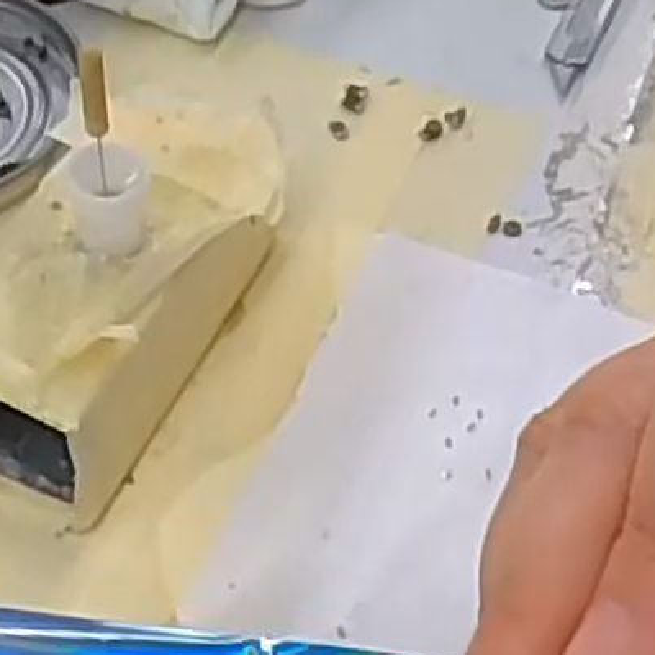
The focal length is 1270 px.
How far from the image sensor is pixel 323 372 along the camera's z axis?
25.2cm

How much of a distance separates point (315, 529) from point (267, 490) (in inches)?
0.45

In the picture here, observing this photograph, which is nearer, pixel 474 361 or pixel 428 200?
pixel 474 361

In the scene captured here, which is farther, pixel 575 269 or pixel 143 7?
pixel 143 7

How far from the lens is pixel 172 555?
8.90 inches

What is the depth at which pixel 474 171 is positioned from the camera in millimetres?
292

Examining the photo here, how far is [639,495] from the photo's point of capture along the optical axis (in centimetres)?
14.9

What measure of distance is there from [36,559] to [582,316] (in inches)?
4.69

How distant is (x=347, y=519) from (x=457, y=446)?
2.7 cm

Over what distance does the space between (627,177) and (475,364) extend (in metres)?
0.068

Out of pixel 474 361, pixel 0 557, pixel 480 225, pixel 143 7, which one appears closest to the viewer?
pixel 0 557

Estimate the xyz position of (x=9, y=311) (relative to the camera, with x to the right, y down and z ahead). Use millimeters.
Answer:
(-54, -3, 214)

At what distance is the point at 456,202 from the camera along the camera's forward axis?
0.937 feet

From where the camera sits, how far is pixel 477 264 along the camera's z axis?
27.3cm

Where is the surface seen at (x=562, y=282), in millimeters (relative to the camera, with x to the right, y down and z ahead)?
(50, -10, 271)

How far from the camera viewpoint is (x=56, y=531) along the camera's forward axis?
22.8cm

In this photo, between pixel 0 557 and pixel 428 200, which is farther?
pixel 428 200

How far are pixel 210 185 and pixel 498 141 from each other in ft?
0.289

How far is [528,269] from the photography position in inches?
10.77

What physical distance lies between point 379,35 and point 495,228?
7.3cm

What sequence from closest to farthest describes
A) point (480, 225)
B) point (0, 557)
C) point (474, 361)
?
point (0, 557) < point (474, 361) < point (480, 225)

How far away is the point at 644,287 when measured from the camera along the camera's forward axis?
0.890ft

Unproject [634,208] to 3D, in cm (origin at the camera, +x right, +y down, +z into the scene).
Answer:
(6.9, -2.7, 28.4)
